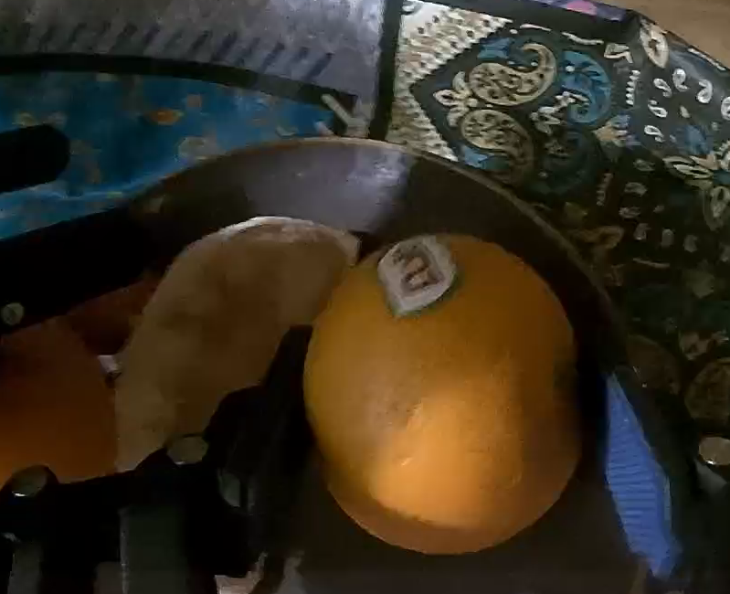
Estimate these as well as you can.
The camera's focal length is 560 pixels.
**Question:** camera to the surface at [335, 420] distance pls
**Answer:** About 94 millimetres.

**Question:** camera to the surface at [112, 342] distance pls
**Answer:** About 141 millimetres.

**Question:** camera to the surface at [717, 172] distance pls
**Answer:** About 142 millimetres.

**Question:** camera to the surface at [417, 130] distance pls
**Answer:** About 185 millimetres.

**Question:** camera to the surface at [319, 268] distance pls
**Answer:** About 157 millimetres.

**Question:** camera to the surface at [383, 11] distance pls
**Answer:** About 165 millimetres.

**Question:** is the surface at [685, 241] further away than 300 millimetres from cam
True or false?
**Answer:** False.

